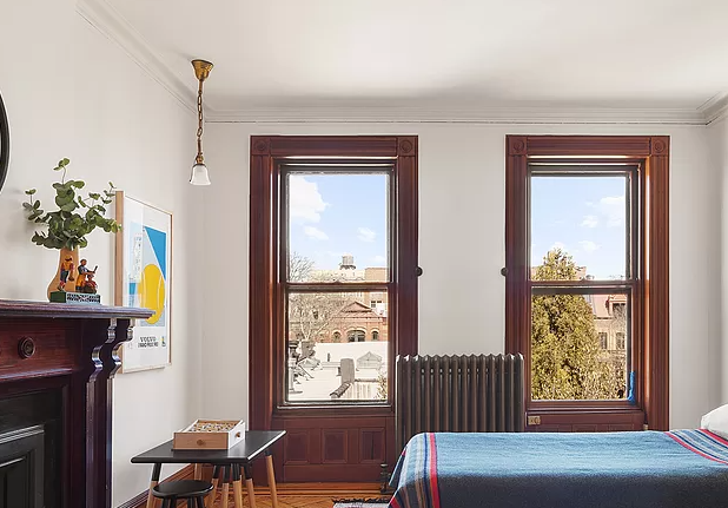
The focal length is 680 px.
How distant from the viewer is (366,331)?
16.9 feet

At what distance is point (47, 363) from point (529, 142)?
3594 mm

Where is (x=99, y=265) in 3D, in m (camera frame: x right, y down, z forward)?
(-1.33, 0.08, 3.65)

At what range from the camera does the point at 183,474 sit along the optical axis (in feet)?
15.1

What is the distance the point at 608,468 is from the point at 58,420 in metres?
2.25

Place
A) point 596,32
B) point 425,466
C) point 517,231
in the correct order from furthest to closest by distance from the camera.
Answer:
point 517,231 > point 596,32 > point 425,466

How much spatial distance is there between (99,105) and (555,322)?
10.9 feet

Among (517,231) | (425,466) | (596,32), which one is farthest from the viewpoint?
(517,231)

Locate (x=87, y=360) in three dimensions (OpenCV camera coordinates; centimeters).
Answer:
(-111, 44, 289)

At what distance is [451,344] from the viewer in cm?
496

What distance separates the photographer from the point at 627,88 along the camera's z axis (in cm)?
451

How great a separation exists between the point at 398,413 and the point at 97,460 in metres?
2.25

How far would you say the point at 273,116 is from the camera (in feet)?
17.0

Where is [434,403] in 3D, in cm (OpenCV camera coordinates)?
(51, 107, 470)

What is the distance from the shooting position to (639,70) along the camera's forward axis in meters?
4.16

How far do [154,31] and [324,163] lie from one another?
5.40 ft

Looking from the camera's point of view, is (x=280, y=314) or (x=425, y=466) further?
(x=280, y=314)

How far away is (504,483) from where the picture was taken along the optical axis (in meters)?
2.63

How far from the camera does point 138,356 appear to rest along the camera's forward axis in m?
4.04

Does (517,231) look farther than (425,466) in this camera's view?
Yes

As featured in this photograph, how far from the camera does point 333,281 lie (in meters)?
5.17

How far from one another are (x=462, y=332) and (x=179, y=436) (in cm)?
215

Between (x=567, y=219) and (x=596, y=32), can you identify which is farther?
(x=567, y=219)
